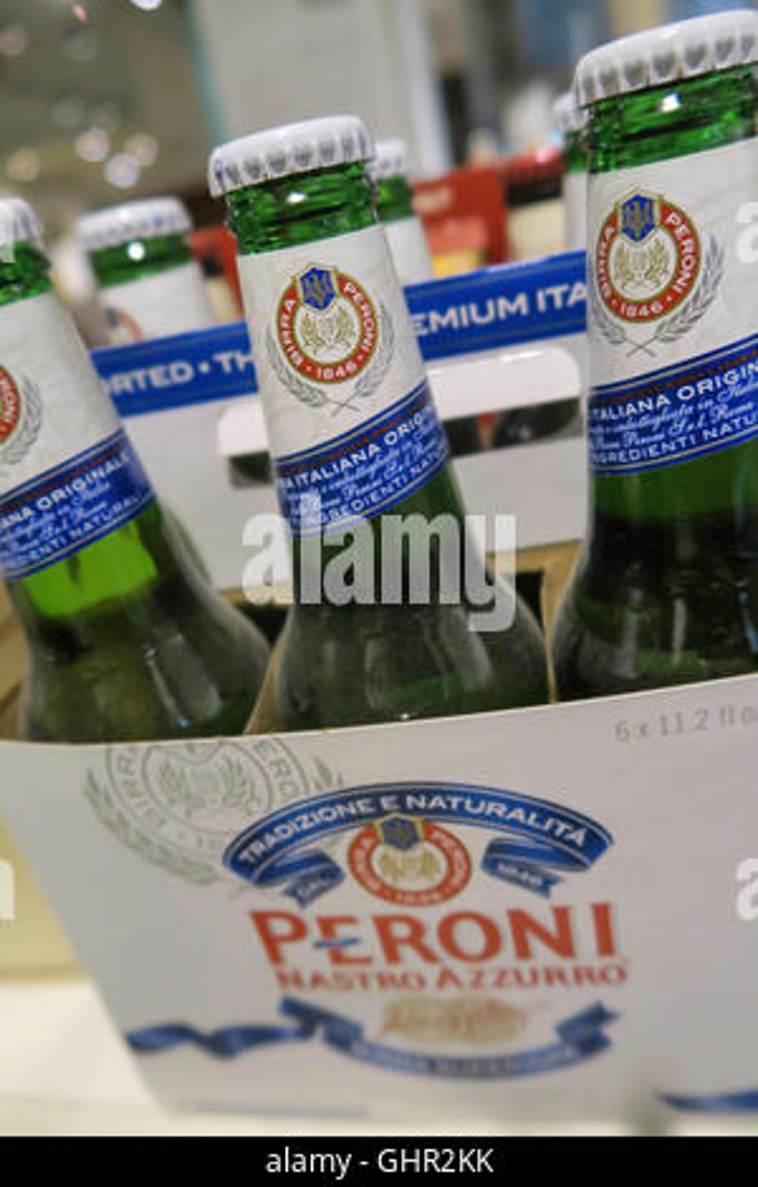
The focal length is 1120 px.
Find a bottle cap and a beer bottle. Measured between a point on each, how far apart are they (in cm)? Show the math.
Bottle cap: pixel (289, 152), depth ~ 19.7 cm
Beer bottle: pixel (352, 445), depth ~ 21.0 cm
Gap across the image ~ 5.1 cm
Depth gap = 21.0 - 19.7 = 1.3 cm
Straight-line distance = sqrt(gap across the image**2 + depth gap**2) = sqrt(5.1**2 + 1.3**2) = 5.3 cm
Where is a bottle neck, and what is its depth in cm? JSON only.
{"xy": [337, 357], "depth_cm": 20.6}
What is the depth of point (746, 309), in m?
0.197
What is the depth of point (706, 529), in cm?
21.4
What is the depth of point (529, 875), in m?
0.211
